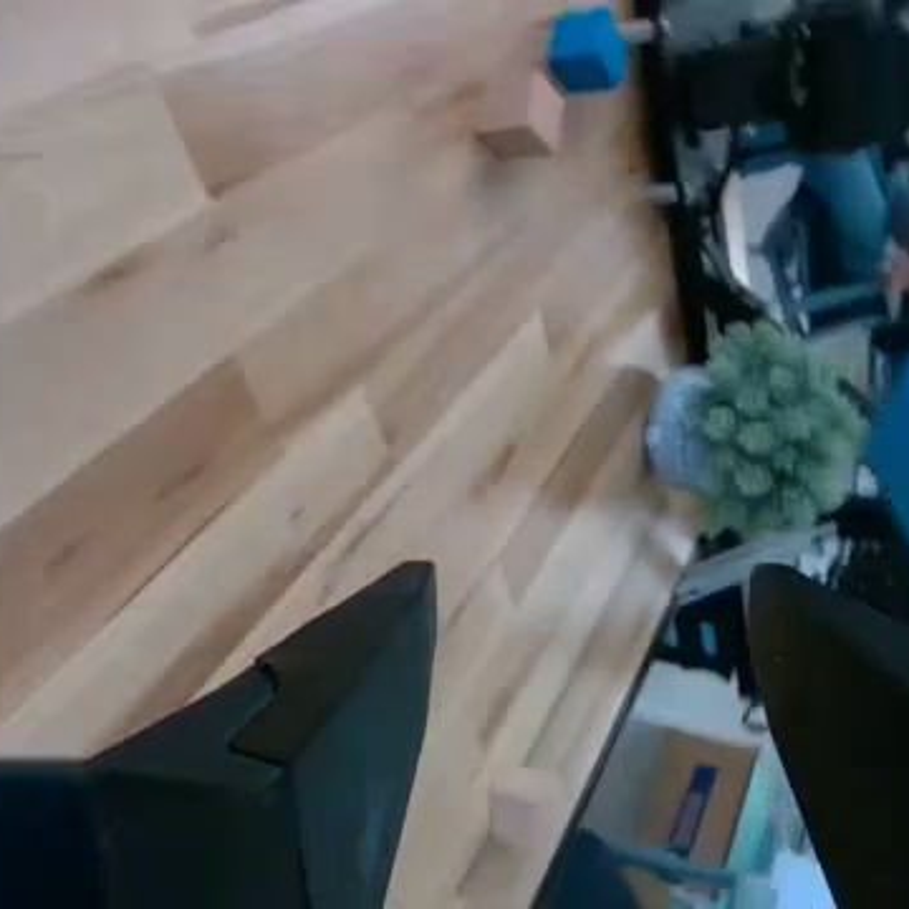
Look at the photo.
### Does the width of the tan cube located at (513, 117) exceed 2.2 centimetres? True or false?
true

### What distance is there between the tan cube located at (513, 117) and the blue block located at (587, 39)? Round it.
9 centimetres

